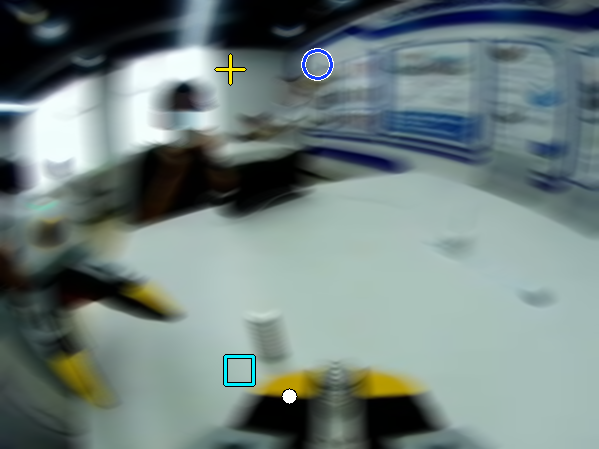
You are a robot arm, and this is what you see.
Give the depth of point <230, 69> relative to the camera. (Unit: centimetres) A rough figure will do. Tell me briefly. The depth of point <230, 69> is 385cm.
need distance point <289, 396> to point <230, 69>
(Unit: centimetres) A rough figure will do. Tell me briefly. Point <230, 69> lies at a distance from point <289, 396> of about 490cm.
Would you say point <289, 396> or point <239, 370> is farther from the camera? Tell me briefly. Of point <289, 396> and point <239, 370>, the more distant from the viewpoint is point <239, 370>.
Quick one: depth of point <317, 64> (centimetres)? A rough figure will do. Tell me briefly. Seen from the camera, point <317, 64> lies at a depth of 354cm.
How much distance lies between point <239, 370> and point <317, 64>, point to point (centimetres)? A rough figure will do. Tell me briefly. Point <239, 370> and point <317, 64> sit about 431cm from each other.
